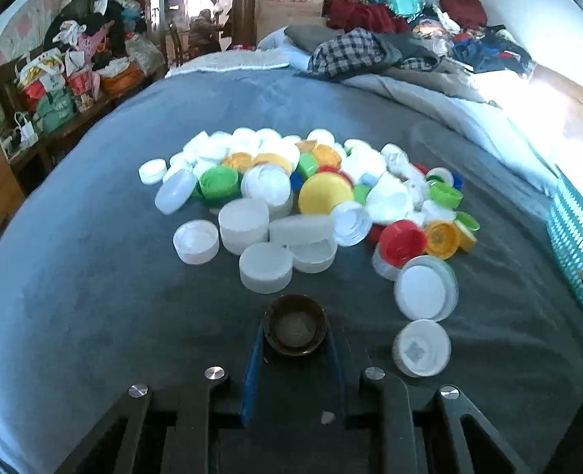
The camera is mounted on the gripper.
From where this photo was taken, how far away is the spot at (234, 278)? In cm, please. Leave out the unit.

15.0

What's the z-distance of the small white cap at (421, 347) from the camera? In cm, please. Leave out the unit.

11.3

dark brown cap visible? Return a boolean.

True

Is the larger white lid at (423, 287) or is the spot at (275, 90) the farther one from the camera?

spot at (275, 90)

Find a grey blanket and give the pixel.

(82, 279)

